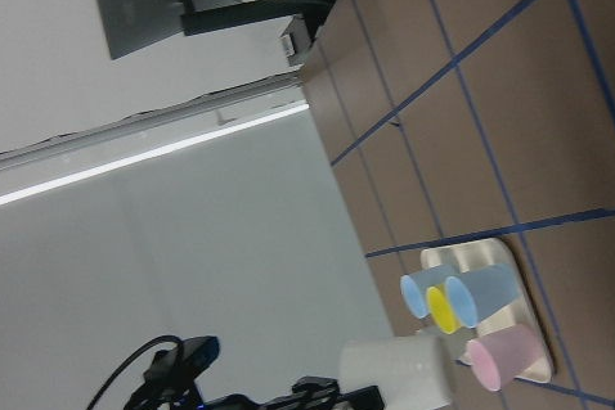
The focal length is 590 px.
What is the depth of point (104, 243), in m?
1.968
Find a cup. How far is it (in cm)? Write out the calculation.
Location: (502, 355)
Edge pixels: (474, 372), (532, 329)
Size in pixels = √((532 - 474)² + (372 - 329)²) = 72 px
True size ≈ 10.3 cm
Depth = focal length · true size / size in pixels = 590 · 10.3 / 72 = 84.4 cm
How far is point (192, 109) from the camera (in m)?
1.408
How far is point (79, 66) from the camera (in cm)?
182.5
